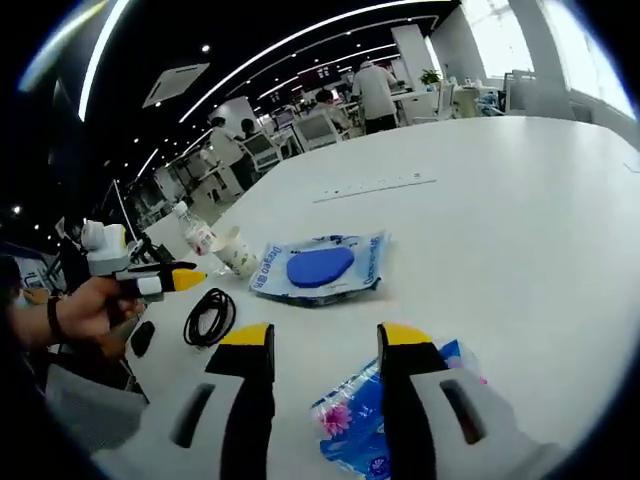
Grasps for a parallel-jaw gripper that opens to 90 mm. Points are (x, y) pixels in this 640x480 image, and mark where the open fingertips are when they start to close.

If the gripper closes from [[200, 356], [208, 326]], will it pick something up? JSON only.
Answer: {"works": true}

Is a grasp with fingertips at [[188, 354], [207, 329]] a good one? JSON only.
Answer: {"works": true}

